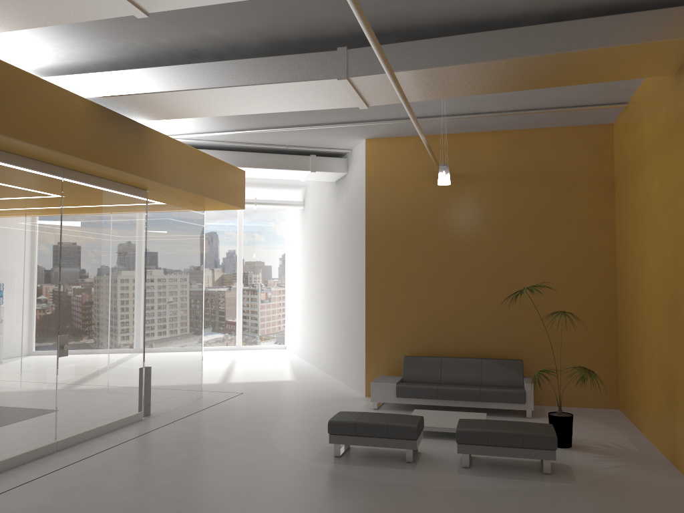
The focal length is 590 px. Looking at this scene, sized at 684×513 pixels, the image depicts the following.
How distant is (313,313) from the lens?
14331mm

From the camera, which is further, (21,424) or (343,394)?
(343,394)

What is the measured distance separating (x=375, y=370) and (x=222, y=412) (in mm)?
2728

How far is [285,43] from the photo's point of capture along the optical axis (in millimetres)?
6344

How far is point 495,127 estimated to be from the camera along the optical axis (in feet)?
31.7

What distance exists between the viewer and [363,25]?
4.22m

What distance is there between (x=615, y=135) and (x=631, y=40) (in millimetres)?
4273

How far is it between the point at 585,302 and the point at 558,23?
17.0 ft

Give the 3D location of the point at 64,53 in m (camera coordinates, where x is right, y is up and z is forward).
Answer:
(-3.12, 2.28, 6.65)

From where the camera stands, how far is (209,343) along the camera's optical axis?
57.2 feet

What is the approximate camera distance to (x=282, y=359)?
1537 cm

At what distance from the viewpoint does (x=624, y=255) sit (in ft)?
28.4

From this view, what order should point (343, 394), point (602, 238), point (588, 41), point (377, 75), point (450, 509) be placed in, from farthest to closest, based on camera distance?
1. point (343, 394)
2. point (602, 238)
3. point (377, 75)
4. point (588, 41)
5. point (450, 509)

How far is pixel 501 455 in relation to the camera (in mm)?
6101

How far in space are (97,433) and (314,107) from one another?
4.88 meters

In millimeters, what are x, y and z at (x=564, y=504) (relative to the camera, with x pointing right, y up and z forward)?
(1946, -2168, 5174)

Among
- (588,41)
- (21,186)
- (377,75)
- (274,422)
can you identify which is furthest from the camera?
(274,422)

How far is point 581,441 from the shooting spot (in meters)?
7.31

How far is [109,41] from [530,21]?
4354 millimetres

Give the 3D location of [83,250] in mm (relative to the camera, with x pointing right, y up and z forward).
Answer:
(-3173, 70, 7279)

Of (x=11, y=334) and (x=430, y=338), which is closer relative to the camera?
(x=11, y=334)

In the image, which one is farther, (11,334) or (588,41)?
(11,334)

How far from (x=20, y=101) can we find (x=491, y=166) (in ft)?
22.9
